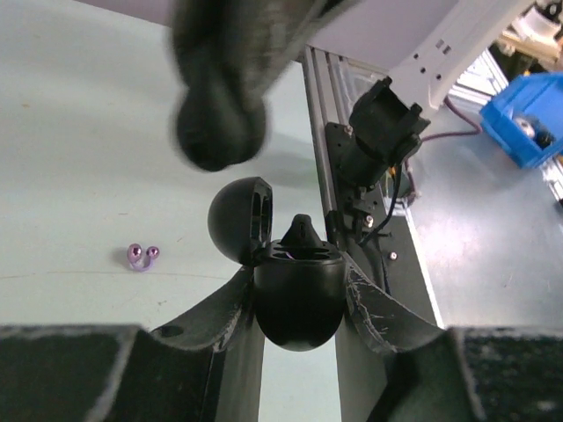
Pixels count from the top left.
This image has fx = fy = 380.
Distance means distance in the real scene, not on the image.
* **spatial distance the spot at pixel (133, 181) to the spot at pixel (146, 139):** 7 cm
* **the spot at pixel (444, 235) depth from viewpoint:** 53 cm
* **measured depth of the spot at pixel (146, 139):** 47 cm
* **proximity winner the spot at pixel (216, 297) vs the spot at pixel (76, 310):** the spot at pixel (216, 297)
